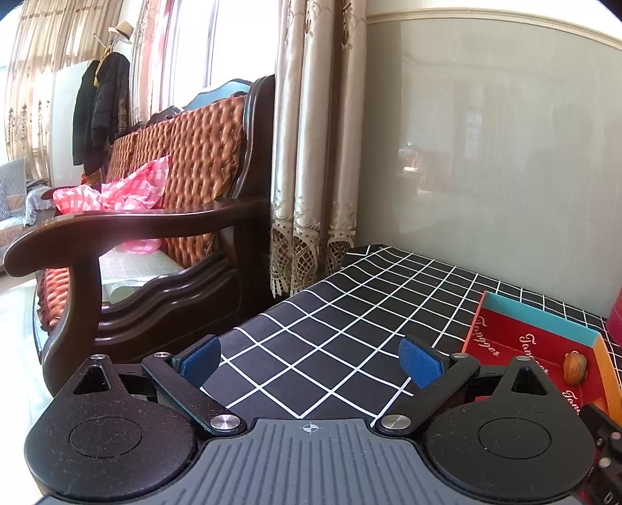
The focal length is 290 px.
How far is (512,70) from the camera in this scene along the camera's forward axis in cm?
34.4

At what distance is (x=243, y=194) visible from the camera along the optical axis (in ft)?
2.116

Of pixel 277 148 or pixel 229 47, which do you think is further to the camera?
pixel 229 47

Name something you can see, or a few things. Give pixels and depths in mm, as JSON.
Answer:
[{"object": "checked tablecloth", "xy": [350, 311], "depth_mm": 344}]

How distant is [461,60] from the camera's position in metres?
0.401

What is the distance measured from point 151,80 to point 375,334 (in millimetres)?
1766

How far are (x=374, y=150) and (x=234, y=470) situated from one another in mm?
631

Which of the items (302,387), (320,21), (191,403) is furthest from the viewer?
(320,21)

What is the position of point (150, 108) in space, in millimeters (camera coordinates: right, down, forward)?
(-914, -909, 1282)

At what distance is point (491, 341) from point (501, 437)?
0.290 m

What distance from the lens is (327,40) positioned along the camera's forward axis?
426mm

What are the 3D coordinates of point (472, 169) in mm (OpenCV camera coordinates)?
(303, -186, 462)

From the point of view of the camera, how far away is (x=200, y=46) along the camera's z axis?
101.5cm

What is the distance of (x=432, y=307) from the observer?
14.10 inches

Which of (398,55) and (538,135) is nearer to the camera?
(538,135)

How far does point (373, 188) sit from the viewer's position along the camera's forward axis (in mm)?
608

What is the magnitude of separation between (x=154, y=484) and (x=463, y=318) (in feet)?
1.230

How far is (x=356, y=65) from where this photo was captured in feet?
1.498
